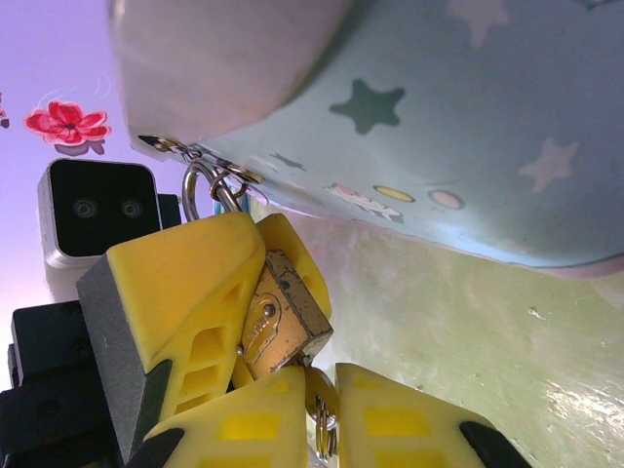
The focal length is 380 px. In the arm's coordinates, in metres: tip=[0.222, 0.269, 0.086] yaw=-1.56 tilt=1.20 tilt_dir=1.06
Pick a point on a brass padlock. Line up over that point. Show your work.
Brass padlock: at (283, 317)
Spot straight below the gripper: (533, 345)
Error right in the picture ≈ 0.001 m
Error up in the picture ≈ 0.018 m
Picture right, in the arm's axes = (cos(yaw), sin(yaw)) = (cos(-1.56), sin(-1.56)) = (0.011, -1.000)
Picture up, in the arm's axes = (-sin(yaw), cos(yaw)) = (1.000, 0.011)
Move = error right × picture right + error up × picture up = 0.001 × (0.011, -1.000) + 0.018 × (1.000, 0.011) = (0.018, -0.001) m
Goal = tip + move = (0.222, 0.269) + (0.018, -0.001) = (0.240, 0.268) m
Distance to move = √(0.018² + (-0.001)²) = 0.018 m
Lined up before moving (within 0.02 m)? 0.018 < 0.02, so yes
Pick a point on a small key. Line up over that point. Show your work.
Small key: at (318, 388)
Spot straight below the gripper: (533, 345)
Error right in the picture ≈ 0.005 m, ignoring height (the point only appears left of the landing spot because of the viewpoint)
Error up in the picture ≈ 0.001 m
Picture right, in the arm's axes = (cos(yaw), sin(yaw)) = (cos(-1.56), sin(-1.56)) = (0.011, -1.000)
Picture up, in the arm's axes = (-sin(yaw), cos(yaw)) = (1.000, 0.011)
Move = error right × picture right + error up × picture up = 0.005 × (0.011, -1.000) + 0.001 × (1.000, 0.011) = (0.001, -0.005) m
Goal = tip + move = (0.222, 0.269) + (0.001, -0.005) = (0.223, 0.264) m
Distance to move = √(0.001² + (-0.005)²) = 0.005 m
Lined up before moving (within 0.02 m)? 0.005 < 0.02, so yes
